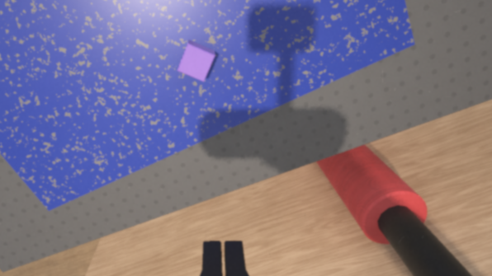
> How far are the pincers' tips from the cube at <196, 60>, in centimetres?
24.6 centimetres
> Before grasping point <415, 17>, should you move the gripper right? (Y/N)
Y
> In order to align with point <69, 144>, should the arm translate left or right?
Left
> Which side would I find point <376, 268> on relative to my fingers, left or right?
Right
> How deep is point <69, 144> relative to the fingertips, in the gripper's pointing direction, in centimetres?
27.0 centimetres
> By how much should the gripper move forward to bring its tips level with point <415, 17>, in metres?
0.280 metres
